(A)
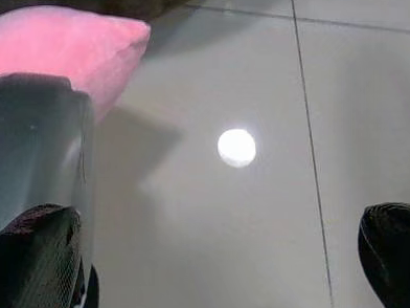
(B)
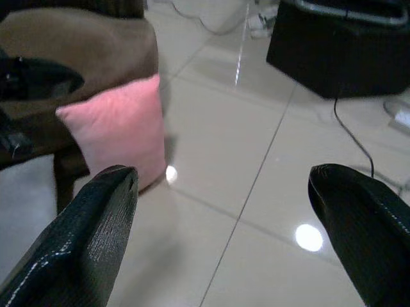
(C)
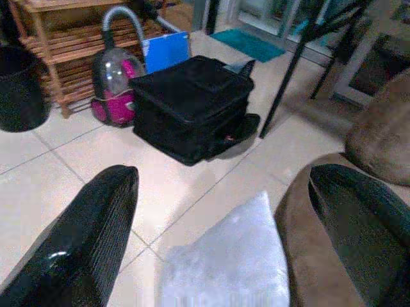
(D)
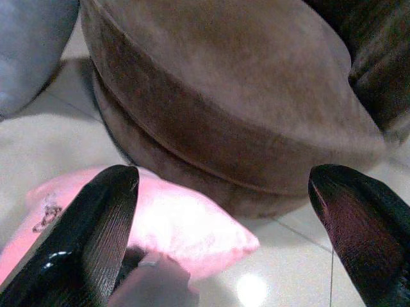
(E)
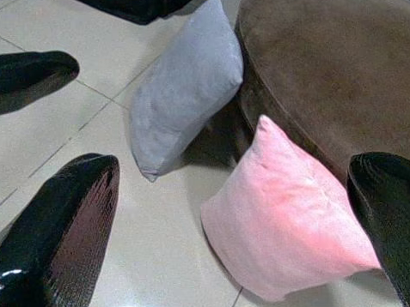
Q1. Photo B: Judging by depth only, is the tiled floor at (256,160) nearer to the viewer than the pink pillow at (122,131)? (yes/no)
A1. No

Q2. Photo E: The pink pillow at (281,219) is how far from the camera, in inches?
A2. 20.3

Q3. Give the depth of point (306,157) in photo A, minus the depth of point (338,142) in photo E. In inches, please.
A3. 4.1

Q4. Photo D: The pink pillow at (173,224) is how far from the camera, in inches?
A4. 11.3

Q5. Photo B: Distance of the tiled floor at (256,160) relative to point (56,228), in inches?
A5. 36.7

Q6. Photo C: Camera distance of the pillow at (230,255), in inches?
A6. 19.5

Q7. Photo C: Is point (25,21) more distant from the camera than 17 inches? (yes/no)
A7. Yes

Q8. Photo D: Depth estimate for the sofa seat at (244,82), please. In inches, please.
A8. 12.8

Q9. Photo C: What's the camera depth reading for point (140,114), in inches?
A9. 40.9

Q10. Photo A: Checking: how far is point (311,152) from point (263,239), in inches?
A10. 6.4

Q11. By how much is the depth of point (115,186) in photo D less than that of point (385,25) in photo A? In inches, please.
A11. 29.6

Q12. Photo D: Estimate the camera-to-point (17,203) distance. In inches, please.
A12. 19.2

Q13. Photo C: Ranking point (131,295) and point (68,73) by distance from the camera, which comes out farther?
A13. point (68,73)

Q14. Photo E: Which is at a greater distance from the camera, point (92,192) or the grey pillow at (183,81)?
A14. grey pillow at (183,81)

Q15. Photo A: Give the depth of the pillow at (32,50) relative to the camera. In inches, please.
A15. 13.1

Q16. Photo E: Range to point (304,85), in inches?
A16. 23.6

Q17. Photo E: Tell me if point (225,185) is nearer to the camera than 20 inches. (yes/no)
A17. No

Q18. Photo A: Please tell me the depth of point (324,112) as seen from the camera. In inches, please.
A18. 27.7

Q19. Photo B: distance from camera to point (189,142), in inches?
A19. 39.8

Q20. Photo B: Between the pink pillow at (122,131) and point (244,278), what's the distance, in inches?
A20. 20.2

